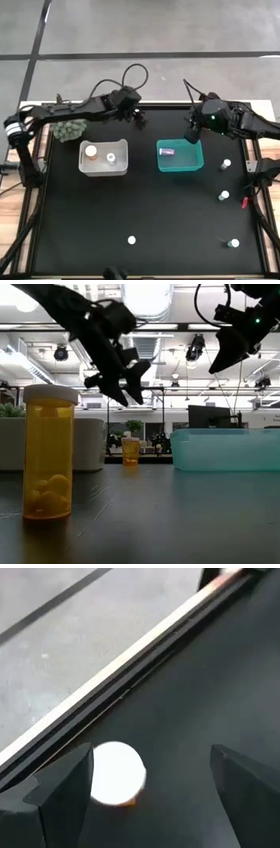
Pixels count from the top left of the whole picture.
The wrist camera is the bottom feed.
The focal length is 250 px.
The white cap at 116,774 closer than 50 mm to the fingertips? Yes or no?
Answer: no
